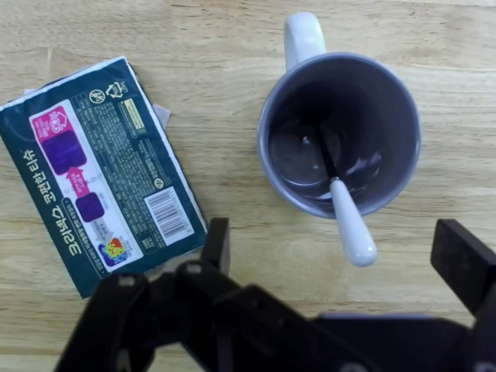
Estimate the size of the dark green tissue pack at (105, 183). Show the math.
Physical span ≈ 15.9 cm
Endpoints: (57, 80), (146, 271)
Apparent span = √((146 - 57)² + (271 - 80)²) = 211 px
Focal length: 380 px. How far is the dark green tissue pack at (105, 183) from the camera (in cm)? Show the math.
Distance = focal length × physical span / apparent span = 380 × 15.9 / 211 = 28.6 cm
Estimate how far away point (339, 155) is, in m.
0.310
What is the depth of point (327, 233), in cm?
32.3
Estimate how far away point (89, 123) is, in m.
0.282
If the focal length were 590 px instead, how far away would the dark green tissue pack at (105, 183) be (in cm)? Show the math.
Distance = focal length × physical span / apparent span = 590 × 15.9 / 211 = 44.5 cm
